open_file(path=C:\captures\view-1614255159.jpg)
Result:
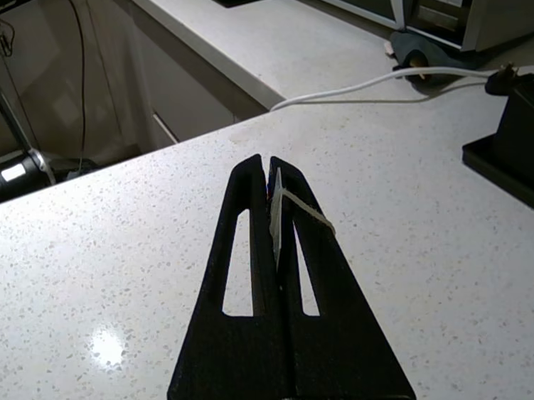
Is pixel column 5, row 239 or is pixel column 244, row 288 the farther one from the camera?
pixel column 5, row 239

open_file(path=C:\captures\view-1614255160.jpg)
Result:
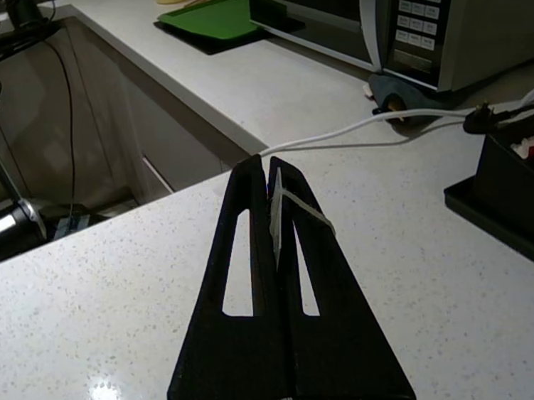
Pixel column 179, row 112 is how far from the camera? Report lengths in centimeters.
91.2

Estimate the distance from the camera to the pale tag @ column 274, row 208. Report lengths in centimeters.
11.1

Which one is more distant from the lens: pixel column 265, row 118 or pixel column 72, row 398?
pixel column 265, row 118

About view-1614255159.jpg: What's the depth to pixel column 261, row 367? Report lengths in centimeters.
7.6

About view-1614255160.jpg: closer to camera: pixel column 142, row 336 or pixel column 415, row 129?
pixel column 142, row 336

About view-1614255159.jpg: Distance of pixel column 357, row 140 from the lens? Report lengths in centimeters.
53.3

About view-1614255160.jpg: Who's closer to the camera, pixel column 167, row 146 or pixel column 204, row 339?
pixel column 204, row 339

